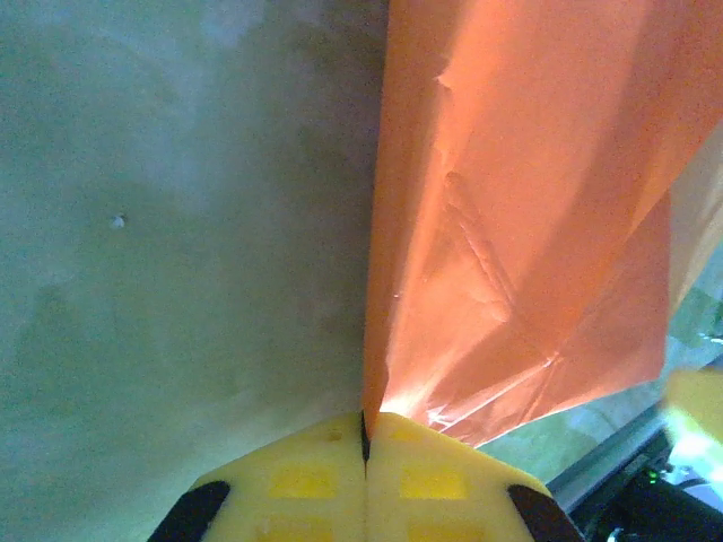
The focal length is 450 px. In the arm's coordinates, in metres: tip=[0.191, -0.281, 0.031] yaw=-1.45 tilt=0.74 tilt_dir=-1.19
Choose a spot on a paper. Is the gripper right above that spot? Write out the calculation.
Paper: pixel (532, 226)
Where the gripper would land: (315, 372)
Error right in the picture: about 0.079 m
Error up in the picture: about 0.026 m
Picture right, in the arm's axes = (cos(yaw), sin(yaw)) = (cos(-1.45), sin(-1.45)) = (0.121, -0.993)
Picture up, in the arm's axes = (-sin(yaw), cos(yaw)) = (0.993, 0.121)
Move = error right * picture right + error up * picture up = 0.079 * (0.121, -0.993) + 0.026 * (0.993, 0.121) = (0.035, -0.075) m
Target = tip + move = (0.191, -0.281) + (0.035, -0.075) = (0.226, -0.356) m
Distance to move = sqrt(0.035^2 + (-0.075)^2) = 0.083 m
Lined up (within 0.02 m)? 0.083 >= 0.02, so no
